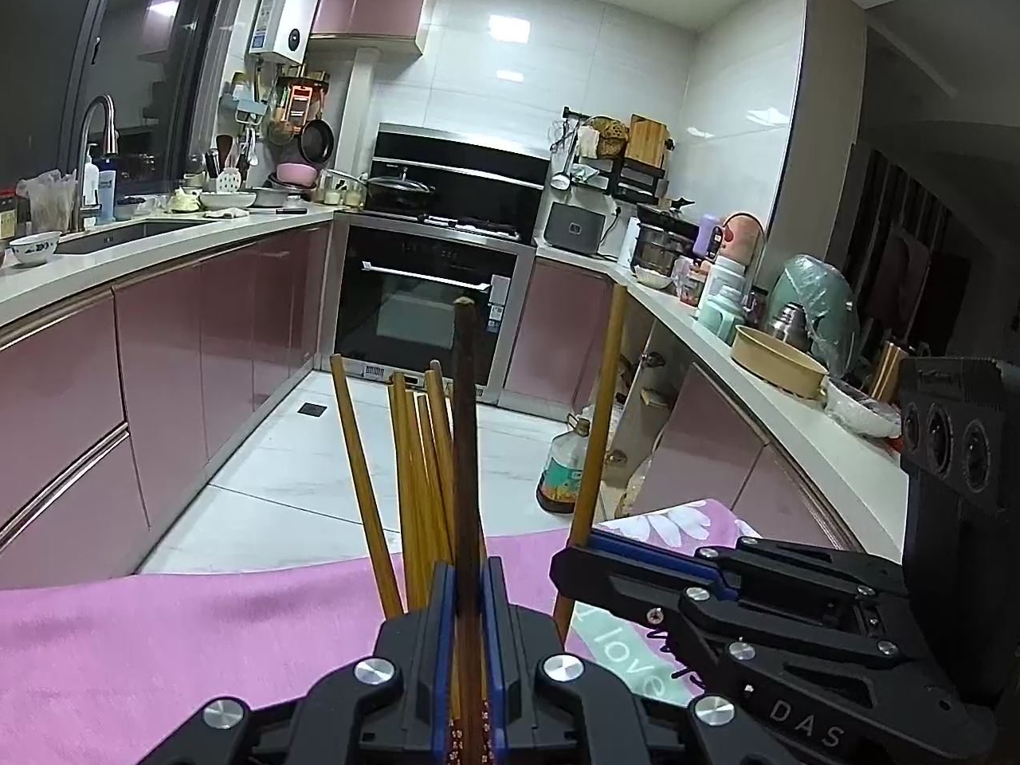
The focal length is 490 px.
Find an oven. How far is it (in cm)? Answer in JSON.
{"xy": [405, 272], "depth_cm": 200.7}
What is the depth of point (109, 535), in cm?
90.5
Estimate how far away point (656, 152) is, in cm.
199.6
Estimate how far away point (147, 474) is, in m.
1.042
